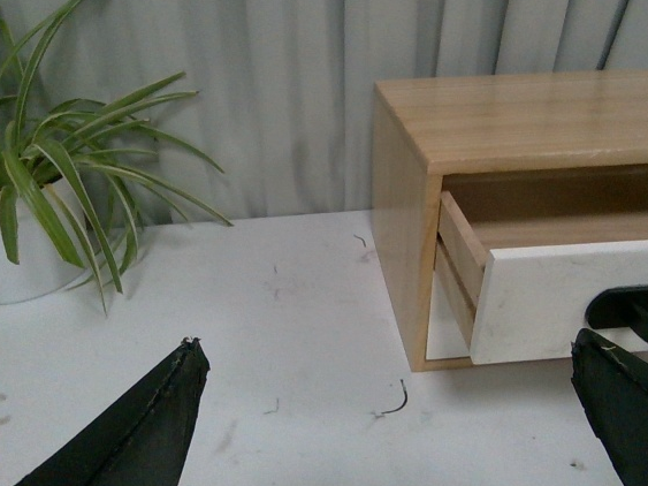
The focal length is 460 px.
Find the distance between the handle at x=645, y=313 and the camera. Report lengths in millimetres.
243 mm.
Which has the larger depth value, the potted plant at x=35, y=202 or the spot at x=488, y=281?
The potted plant at x=35, y=202.
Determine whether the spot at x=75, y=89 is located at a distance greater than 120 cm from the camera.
nope
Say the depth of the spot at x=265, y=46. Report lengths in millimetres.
552 mm, roughly.
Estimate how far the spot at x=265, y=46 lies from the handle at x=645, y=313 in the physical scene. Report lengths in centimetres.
My estimate is 48.1 cm.
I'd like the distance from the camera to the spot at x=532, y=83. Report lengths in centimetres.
Roughly 51.0 cm from the viewpoint.
